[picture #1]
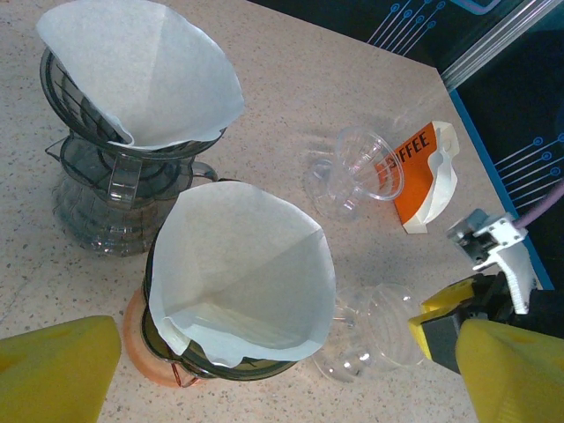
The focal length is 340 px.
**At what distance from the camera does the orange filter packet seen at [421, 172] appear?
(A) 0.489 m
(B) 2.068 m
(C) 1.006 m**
(A) 0.489 m

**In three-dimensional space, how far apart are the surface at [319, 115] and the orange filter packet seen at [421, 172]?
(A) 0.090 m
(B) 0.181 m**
(B) 0.181 m

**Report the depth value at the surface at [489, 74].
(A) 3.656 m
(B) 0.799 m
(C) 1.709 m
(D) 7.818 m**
(B) 0.799 m

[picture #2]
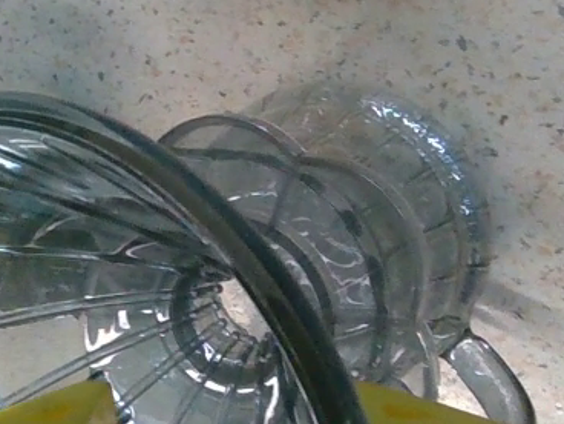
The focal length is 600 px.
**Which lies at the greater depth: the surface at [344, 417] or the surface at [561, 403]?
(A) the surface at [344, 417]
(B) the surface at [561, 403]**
(B) the surface at [561, 403]

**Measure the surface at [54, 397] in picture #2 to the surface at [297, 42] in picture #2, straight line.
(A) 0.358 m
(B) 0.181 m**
(B) 0.181 m

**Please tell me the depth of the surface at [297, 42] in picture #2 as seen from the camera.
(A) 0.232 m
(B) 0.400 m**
(A) 0.232 m

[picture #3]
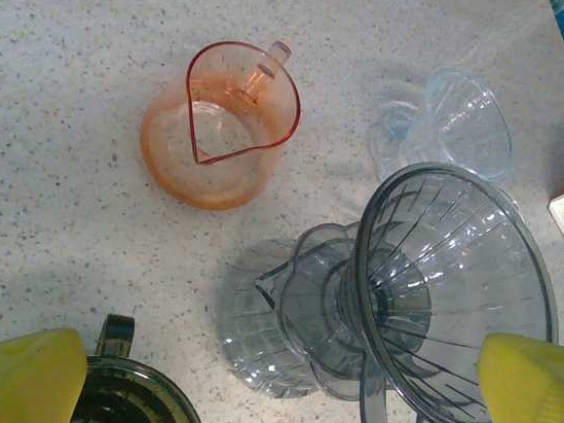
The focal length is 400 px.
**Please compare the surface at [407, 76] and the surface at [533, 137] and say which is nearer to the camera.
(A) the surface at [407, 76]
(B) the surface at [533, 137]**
(A) the surface at [407, 76]

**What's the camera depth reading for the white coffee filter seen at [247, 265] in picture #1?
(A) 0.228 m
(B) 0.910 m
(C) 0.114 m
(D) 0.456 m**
(A) 0.228 m

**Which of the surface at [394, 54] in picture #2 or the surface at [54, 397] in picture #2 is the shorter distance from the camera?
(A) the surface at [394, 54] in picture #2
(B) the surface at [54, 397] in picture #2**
(B) the surface at [54, 397] in picture #2

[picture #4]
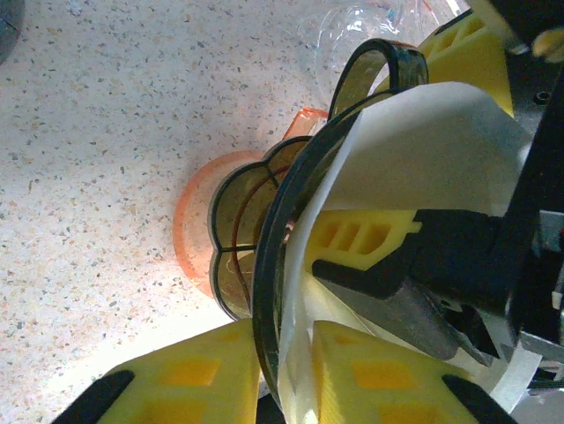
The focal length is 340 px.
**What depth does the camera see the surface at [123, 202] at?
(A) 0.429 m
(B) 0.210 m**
(B) 0.210 m

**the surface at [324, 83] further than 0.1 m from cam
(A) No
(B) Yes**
(B) Yes

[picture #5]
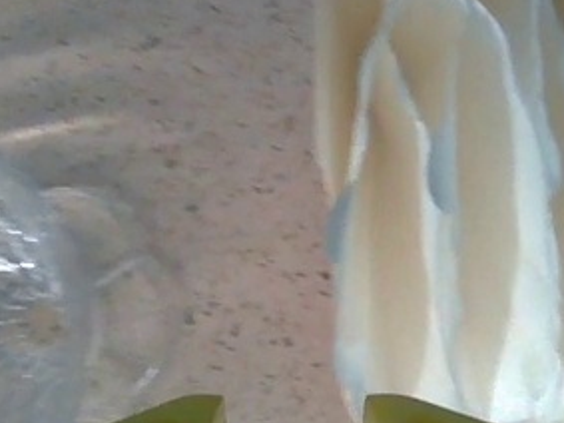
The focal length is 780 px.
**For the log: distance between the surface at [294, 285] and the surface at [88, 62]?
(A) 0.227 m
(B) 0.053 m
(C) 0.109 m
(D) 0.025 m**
(C) 0.109 m

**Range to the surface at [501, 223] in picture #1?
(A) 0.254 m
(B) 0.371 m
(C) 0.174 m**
(A) 0.254 m

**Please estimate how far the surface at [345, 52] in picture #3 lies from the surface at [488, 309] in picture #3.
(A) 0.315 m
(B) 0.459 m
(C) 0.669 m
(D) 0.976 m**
(A) 0.315 m

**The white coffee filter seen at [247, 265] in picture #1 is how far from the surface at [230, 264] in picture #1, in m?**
0.012 m

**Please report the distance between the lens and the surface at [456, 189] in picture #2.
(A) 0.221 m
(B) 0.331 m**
(A) 0.221 m

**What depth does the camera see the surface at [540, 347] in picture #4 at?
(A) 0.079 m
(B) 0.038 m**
(A) 0.079 m

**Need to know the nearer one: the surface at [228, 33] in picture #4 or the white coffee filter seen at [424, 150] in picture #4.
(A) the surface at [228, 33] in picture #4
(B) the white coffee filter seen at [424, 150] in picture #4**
(B) the white coffee filter seen at [424, 150] in picture #4

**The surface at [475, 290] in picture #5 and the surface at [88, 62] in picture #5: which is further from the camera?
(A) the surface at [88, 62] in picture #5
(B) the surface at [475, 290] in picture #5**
(A) the surface at [88, 62] in picture #5

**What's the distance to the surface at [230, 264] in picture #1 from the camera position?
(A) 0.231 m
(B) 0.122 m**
(A) 0.231 m

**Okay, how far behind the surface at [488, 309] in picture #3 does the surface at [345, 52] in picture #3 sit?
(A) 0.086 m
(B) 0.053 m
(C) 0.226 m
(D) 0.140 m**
(C) 0.226 m

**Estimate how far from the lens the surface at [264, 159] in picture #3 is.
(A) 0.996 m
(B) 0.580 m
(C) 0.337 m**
(C) 0.337 m

